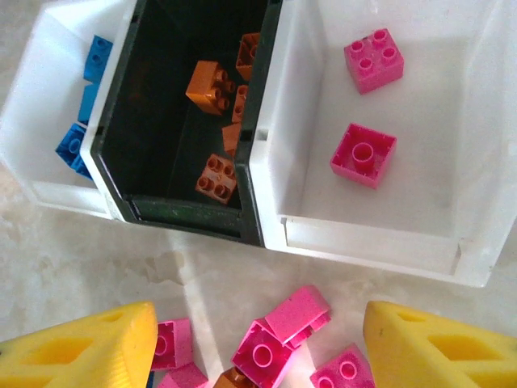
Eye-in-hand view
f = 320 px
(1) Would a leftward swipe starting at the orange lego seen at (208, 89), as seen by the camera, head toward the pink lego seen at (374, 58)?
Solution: no
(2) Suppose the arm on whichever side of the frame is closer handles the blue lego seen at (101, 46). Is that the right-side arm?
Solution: no
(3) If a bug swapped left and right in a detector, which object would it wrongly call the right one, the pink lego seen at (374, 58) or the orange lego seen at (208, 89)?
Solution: the orange lego
